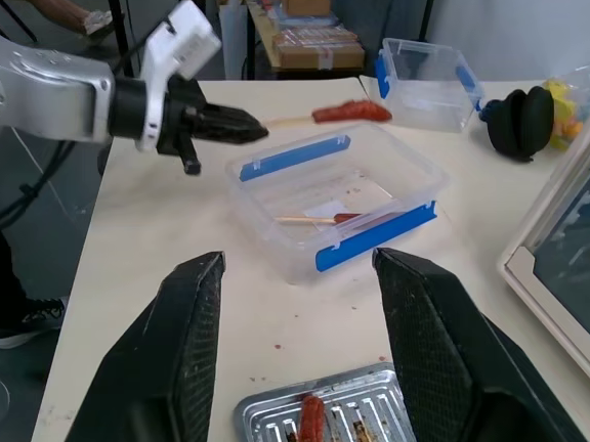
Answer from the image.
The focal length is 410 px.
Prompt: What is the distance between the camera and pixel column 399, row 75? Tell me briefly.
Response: 72.9 cm.

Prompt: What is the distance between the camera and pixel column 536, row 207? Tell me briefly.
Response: 33.8 cm.

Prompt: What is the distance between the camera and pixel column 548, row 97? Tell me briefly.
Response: 54.6 cm.

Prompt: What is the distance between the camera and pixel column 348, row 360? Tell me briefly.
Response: 32.2 cm.

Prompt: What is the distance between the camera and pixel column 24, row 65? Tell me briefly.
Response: 27.6 cm.

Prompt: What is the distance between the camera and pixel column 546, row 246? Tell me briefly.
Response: 34.1 cm.

